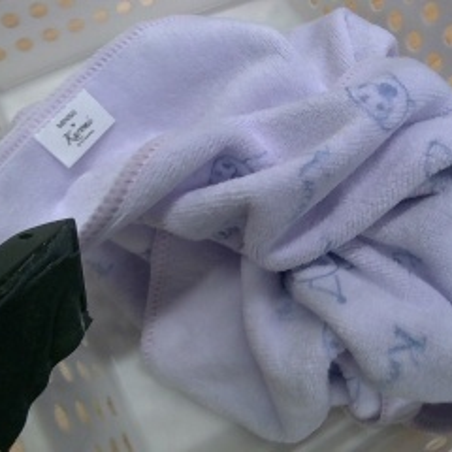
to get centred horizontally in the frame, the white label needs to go right.
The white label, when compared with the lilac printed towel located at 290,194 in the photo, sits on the left.
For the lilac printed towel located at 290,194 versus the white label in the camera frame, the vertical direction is down.
